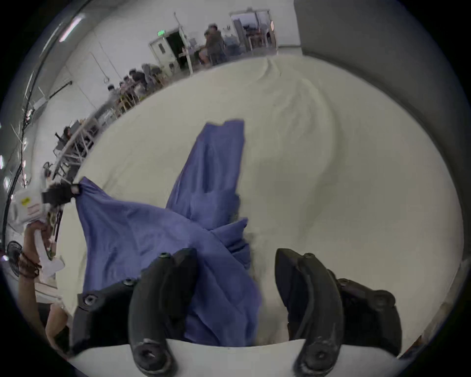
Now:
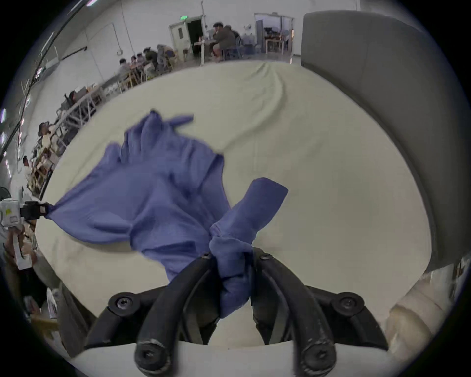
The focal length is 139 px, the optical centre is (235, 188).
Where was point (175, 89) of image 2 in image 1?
[177, 106]
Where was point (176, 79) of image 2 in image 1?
[173, 92]
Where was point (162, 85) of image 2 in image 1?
[159, 103]
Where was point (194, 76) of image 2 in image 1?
[195, 85]
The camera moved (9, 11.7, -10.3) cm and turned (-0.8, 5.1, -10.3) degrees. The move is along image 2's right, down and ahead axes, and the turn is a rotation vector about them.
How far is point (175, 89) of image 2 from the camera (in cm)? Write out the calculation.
Match in image 1: (177, 106)
Lens distortion: too large to triangulate
Depth ≈ 50.0 cm
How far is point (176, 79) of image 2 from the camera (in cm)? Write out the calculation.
Match in image 1: (173, 92)
Lens distortion: too large to triangulate
Depth ≈ 63.7 cm
